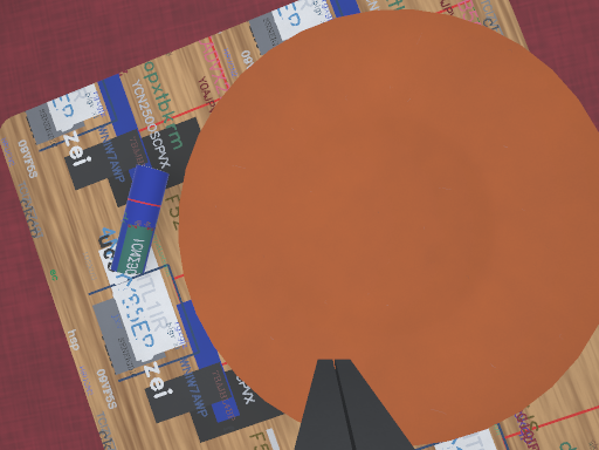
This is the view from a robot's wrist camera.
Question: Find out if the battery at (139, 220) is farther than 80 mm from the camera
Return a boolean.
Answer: True

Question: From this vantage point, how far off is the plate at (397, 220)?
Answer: Approximately 162 mm

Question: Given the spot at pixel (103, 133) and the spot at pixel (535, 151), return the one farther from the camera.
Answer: The spot at pixel (103, 133)

